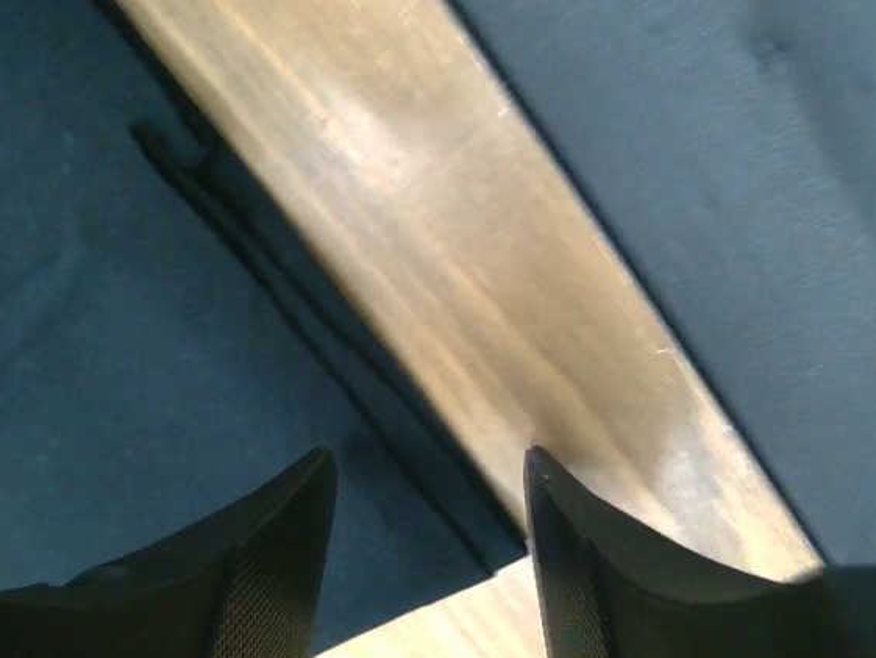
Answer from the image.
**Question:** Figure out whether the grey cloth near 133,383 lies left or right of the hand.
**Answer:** left

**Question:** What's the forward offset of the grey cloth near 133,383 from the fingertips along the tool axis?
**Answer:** 0.028 metres

